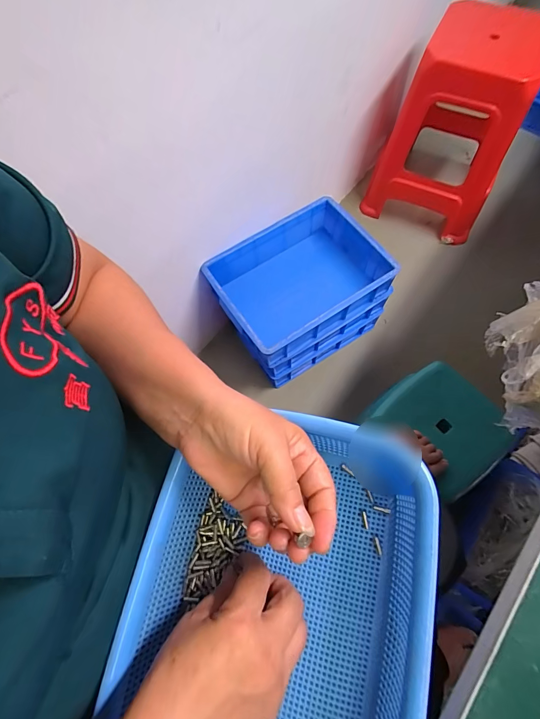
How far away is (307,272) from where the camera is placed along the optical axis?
97.6cm

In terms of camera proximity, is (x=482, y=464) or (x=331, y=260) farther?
(x=331, y=260)

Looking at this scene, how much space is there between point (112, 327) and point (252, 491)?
0.586 feet

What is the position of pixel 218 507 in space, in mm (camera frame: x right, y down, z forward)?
(-49, 144, 322)

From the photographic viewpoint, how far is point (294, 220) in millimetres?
923

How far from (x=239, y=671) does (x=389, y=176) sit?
1325 mm

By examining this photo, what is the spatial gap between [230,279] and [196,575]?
74.8cm

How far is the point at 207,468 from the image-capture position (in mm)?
243

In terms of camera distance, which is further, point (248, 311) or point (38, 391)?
point (248, 311)

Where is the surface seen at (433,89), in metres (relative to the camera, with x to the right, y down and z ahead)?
(0.451, -0.738, 0.940)

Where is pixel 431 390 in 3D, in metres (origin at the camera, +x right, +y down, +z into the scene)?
(0.349, 0.066, 0.716)

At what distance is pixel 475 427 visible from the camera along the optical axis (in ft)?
2.163

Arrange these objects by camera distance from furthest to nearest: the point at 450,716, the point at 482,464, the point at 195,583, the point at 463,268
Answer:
the point at 463,268 → the point at 482,464 → the point at 195,583 → the point at 450,716

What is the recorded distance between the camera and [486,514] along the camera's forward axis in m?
0.728

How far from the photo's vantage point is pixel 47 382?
0.532ft

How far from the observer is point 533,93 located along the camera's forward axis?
2.906ft

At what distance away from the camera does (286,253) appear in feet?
3.224

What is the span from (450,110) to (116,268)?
144.3 cm

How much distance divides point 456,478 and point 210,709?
2.046 feet

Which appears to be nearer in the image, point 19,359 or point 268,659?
point 19,359

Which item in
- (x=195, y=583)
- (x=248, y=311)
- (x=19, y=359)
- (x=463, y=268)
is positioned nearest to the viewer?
(x=19, y=359)

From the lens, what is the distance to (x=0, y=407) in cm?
14.4

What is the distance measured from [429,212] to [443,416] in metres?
0.855
